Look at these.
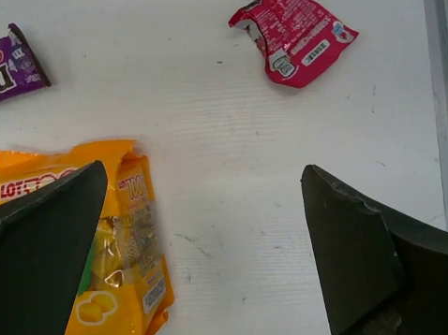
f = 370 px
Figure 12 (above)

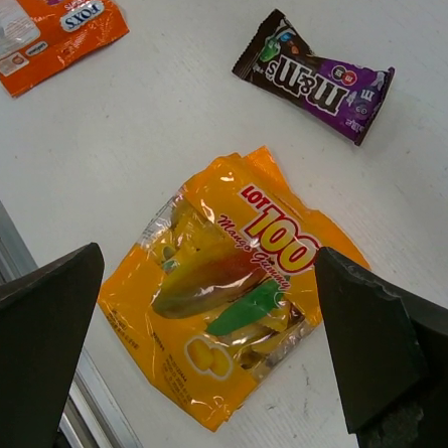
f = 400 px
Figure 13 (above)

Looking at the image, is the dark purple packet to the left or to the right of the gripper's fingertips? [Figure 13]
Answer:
right
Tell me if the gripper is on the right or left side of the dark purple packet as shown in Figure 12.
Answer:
right
